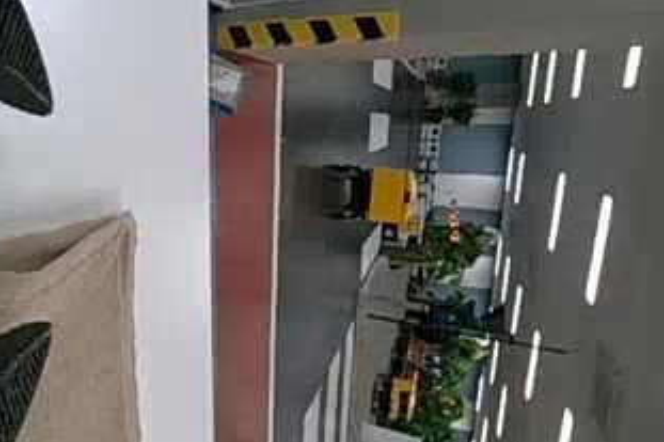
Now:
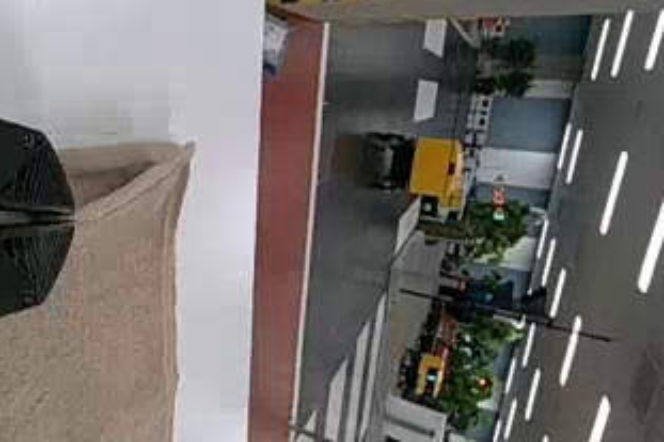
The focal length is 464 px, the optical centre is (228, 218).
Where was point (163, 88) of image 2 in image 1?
[113, 165]
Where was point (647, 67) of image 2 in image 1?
[574, 95]
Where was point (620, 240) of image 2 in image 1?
[566, 255]
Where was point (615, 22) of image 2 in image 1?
[543, 56]
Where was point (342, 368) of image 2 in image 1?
[316, 399]
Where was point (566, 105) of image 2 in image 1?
[509, 131]
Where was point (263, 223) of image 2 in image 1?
[228, 259]
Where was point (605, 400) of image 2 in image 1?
[567, 413]
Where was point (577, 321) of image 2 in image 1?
[536, 335]
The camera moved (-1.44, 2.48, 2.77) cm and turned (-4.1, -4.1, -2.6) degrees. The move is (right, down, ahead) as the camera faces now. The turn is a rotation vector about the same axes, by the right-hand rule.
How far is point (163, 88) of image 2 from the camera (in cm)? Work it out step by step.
In image 1: (113, 165)
Lens distortion: small
Corrected for the turn = (113, 165) rotated by (4.1, 4.1, 2.6) degrees = (150, 128)
Disparity in y = 128 - 88 = 40 px
Pixels from centre = 128 - 218 = -90 px
Depth = (focal length * move down - pixels from centre * move ahead) / disparity = (464 * 2.48 - (-90) * 2.77) / 40 = (1150.72 - (-249.3)) / 40 = 1400.02 / 40 = 35.0 cm
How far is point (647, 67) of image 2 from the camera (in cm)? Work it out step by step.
In image 1: (574, 95)
Lens distortion: small
Corrected for the turn = (574, 95) rotated by (4.1, 4.1, 2.6) degrees = (644, 68)
Disparity in x = 644 - 647 = -3 px, too small to triangulate
Depth ≈ 644.0 cm
